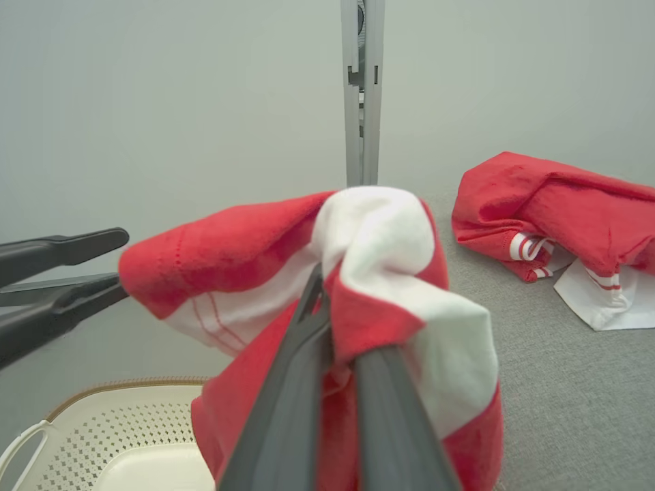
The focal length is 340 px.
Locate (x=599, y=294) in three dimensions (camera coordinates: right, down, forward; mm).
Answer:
(215, 39, 260)

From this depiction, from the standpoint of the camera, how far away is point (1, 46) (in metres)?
0.567

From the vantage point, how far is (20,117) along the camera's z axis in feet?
2.070

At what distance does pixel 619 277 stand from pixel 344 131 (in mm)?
594

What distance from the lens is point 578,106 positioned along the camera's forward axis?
77.8 cm

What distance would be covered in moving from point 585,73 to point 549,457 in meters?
0.876

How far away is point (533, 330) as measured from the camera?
0.267 metres

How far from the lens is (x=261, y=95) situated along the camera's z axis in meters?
0.679

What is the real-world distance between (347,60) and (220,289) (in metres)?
0.685

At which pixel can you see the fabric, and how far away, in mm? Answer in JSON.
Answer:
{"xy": [367, 260], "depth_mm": 82}

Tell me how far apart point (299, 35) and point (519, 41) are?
1.508 ft

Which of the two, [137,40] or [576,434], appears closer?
[576,434]

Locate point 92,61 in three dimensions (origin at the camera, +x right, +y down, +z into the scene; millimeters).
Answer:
(-440, -345, 605)

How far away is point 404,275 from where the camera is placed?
0.092m

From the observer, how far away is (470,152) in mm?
805

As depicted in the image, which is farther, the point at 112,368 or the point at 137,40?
the point at 112,368

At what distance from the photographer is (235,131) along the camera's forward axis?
70.7 cm

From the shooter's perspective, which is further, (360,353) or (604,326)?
(604,326)
